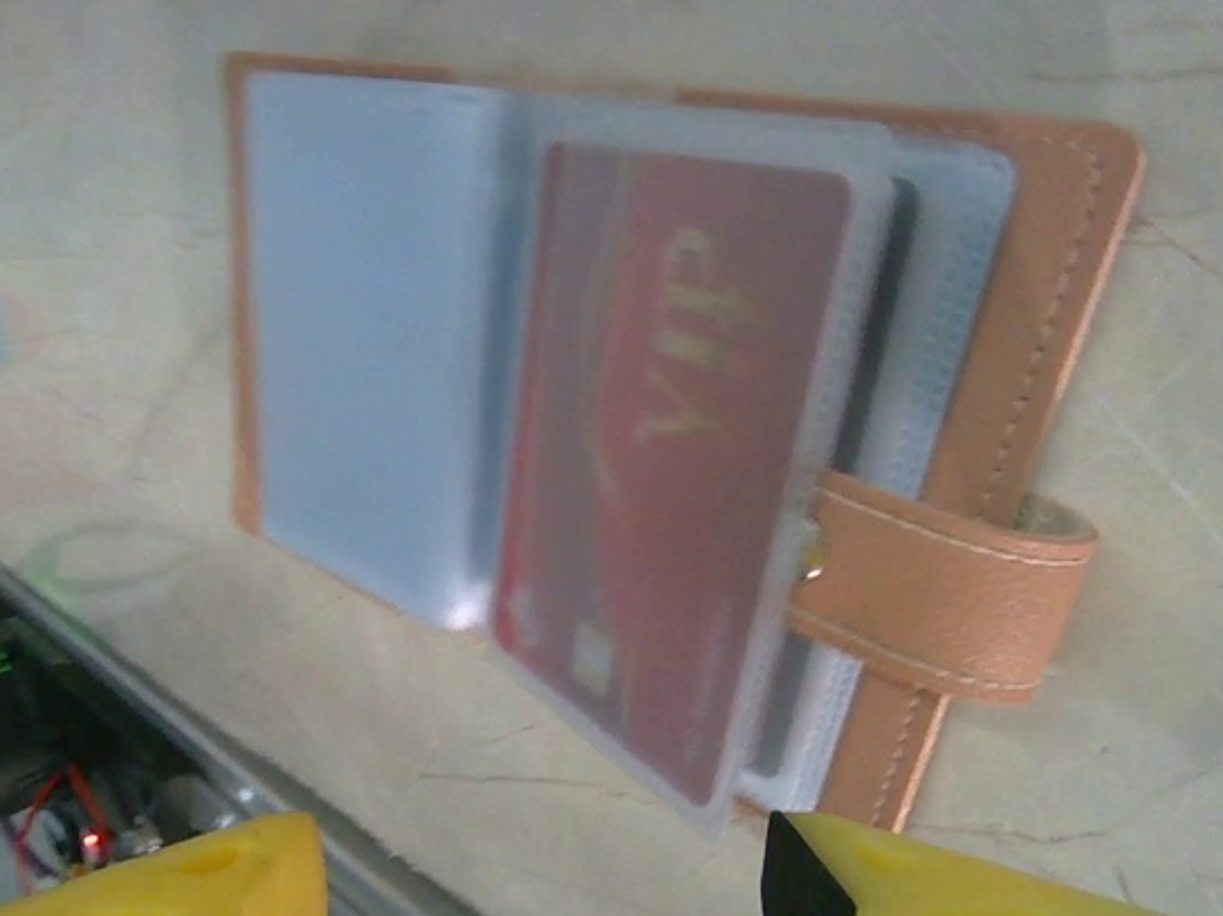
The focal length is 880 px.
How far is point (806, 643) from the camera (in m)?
0.124
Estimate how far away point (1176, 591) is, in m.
0.102
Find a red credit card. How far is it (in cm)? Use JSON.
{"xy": [683, 277], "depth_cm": 11.5}
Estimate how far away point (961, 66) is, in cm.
10.2
